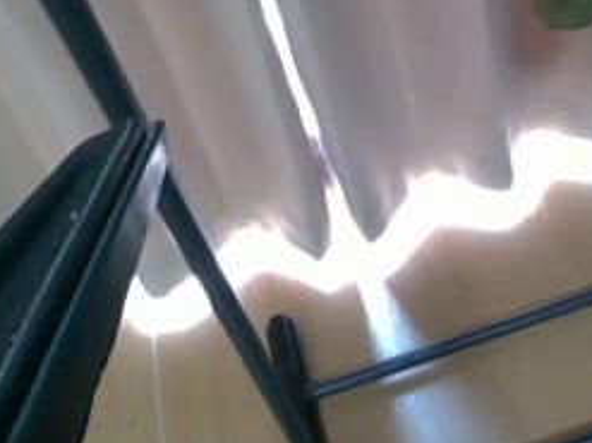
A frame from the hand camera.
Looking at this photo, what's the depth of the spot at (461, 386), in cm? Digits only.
88.7
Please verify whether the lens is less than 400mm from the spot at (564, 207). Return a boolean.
False
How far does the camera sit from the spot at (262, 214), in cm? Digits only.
100.4
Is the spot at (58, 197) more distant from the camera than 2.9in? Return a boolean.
True
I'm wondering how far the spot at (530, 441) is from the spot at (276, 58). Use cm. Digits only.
48.4
